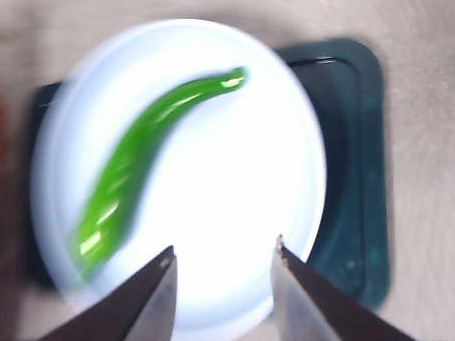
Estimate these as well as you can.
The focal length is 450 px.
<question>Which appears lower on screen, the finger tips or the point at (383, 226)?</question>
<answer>The finger tips.</answer>
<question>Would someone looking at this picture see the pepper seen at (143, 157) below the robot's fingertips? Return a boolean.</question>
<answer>False.</answer>
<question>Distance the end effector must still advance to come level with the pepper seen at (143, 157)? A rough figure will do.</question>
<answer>~17 cm.</answer>
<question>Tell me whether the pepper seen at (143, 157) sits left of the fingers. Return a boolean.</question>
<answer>True</answer>
